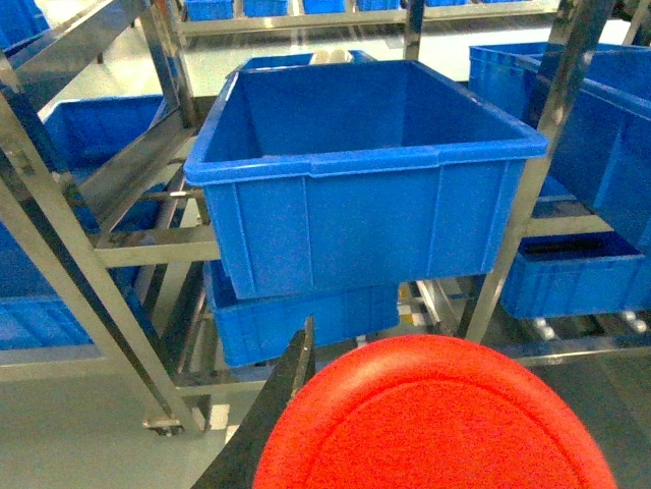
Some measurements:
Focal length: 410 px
Estimate, in the real 3D scene, the distance from the red button seen at (432, 418) to the point at (168, 76). In cm, please. Just the number.
126.7
Compute the depth of the red button seen at (432, 418) in camera coordinates. In cm, please. Just the number.
6.7
How far is the point at (175, 146) from where the picture was taken? In cm, please. Just the number.
104.6
Looking at this photo, is the point at (586, 48) or the point at (240, 93) farther from where the picture was taken?
point at (240, 93)
Does the point at (453, 424) sit beyond the 2.9 centimetres mark from the camera? Answer yes or no.
yes
